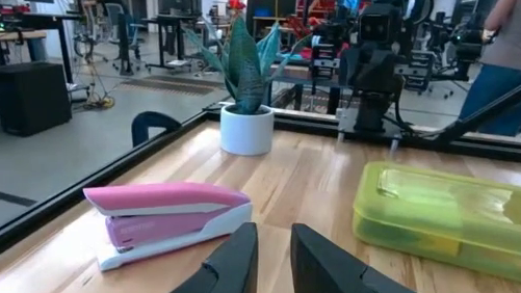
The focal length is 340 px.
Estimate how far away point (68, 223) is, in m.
0.388
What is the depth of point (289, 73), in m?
1.707
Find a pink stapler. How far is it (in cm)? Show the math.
Location: (164, 216)
Edge pixels: (106, 227), (249, 198)
Size in pixels = √((249 − 106)² + (227 − 198)²) = 146 px
Actual size ≈ 15.0 cm
Distance = focal length × actual size ÷ size in pixels = 340 × 15.0 ÷ 146 = 34.9 cm
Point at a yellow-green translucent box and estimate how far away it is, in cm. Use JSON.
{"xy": [486, 225], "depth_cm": 32.3}
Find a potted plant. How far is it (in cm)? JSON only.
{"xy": [244, 62], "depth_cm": 52.4}
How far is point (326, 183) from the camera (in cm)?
51.7
